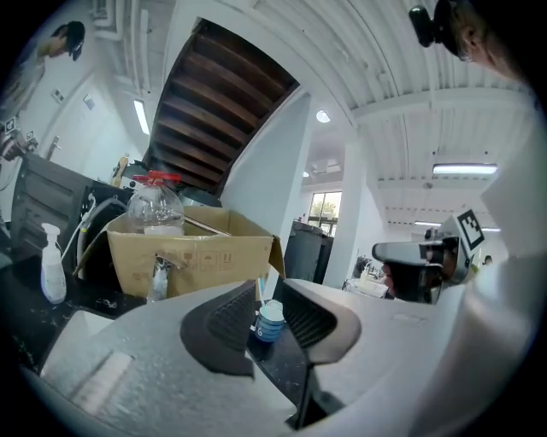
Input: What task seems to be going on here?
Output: A gripper seems to be picking up or placing a small blue item near a cardboard box.
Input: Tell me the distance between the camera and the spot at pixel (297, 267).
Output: 1.08 meters
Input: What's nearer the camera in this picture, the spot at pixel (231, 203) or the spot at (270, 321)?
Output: the spot at (270, 321)
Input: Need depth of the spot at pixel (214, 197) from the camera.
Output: 1.40 meters
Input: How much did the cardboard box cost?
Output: I can't tell the box's price from a photo.
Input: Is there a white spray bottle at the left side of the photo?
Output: Yes, there is.
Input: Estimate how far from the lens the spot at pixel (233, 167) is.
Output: 2.36 meters
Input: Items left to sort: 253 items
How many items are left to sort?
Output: There are 253 items left to sort.
